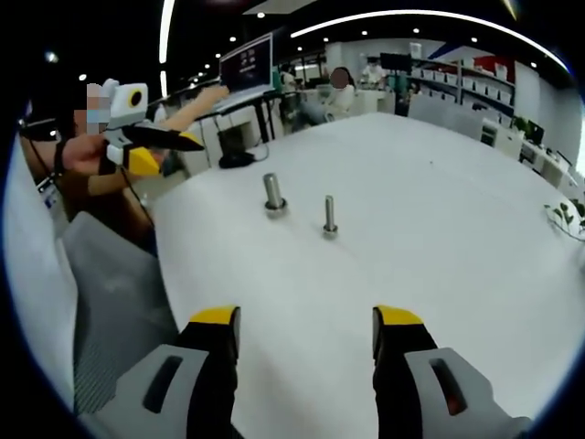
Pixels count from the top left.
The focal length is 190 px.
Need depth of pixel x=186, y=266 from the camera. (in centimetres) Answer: 24.7
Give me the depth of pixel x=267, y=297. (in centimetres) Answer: 20.0
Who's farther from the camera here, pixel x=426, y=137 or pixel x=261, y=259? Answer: pixel x=426, y=137
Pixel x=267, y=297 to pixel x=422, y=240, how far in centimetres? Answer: 21.3
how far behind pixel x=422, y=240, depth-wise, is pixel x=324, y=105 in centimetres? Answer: 180.2
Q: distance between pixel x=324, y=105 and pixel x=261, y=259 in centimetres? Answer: 233.8
